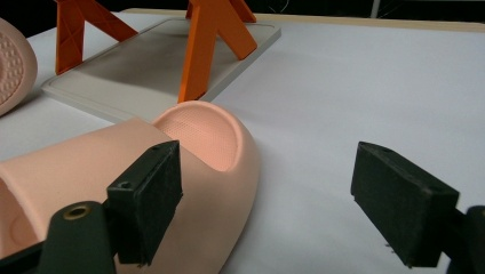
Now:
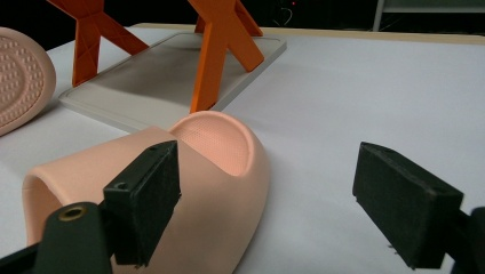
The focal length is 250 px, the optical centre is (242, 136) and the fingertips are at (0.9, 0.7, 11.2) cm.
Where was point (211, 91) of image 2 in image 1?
[200, 80]
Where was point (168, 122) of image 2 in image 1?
[153, 113]
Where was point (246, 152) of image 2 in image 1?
[234, 145]
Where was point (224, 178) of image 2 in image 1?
[210, 174]
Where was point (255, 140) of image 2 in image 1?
[245, 133]
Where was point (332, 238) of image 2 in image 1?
[324, 232]
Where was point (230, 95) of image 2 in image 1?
[221, 84]
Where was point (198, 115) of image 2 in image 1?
[185, 106]
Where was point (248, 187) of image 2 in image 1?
[236, 183]
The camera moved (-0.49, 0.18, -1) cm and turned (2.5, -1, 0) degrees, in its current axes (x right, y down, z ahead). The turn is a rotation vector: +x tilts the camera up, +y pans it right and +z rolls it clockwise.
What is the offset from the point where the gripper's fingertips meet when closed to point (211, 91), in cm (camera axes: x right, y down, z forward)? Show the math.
Same point in image 1: (200, 80)
Lens distortion: small
Without the rotation = (200, 80) rotated by (-2.5, 1, 0) degrees = (205, 91)
Shift in x = 205 - 211 = -6 px, too small to triangulate
Estimated depth ≈ 25.2 cm
Right of the camera = (x - centre x) · depth / focal length = (211 - 242) · 25.2 / 250 = -3.1 cm
Down from the camera = (y - centre y) · depth / focal length = (91 - 136) · 25.2 / 250 = -4.5 cm
Offset = (right, down, depth) - fingertips = (-3.1, -4.5, 25.2) - (0.9, 0.7, 11.2) = (-4.0, -5.2, 14.0) cm
Between the fingers? no
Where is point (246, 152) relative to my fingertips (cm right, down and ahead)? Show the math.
Same point in image 1: (234, 145)
Lens distortion: small
Without the rotation = (234, 145) rotated by (-2.5, 1, 0) degrees = (238, 156)
Shift in x = 238 - 246 = -8 px, too small to triangulate
Estimated depth ≈ 17.7 cm
Right of the camera = (x - centre x) · depth / focal length = (246 - 242) · 17.7 / 250 = 0.3 cm
Down from the camera = (y - centre y) · depth / focal length = (152 - 136) · 17.7 / 250 = 1.1 cm
Offset = (right, down, depth) - fingertips = (0.3, 1.1, 17.7) - (0.9, 0.7, 11.2) = (-0.6, 0.4, 6.5) cm
Between the fingers? no
